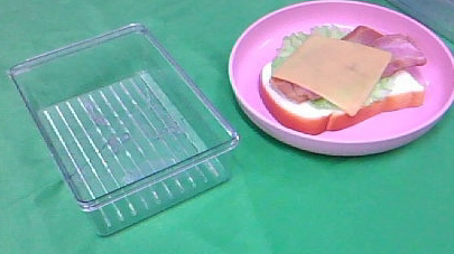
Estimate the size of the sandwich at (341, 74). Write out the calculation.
Physical size ≈ 15.9 cm
Edge pixels: (262, 98), (421, 50)
Size in pixels = √((421 − 262)² + (98 − 50)²) = 166 px
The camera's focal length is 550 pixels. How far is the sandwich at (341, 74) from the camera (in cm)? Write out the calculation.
Distance from the camera = focal length × physical size ÷ size in pixels = 550 × 15.9 ÷ 166 = 52.7 cm
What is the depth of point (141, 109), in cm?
52.7
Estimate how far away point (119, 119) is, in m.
0.52
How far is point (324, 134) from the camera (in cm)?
49.3
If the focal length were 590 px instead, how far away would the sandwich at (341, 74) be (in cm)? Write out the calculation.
Distance from the camera = focal length × physical size ÷ size in pixels = 590 × 15.9 ÷ 166 = 56.5 cm
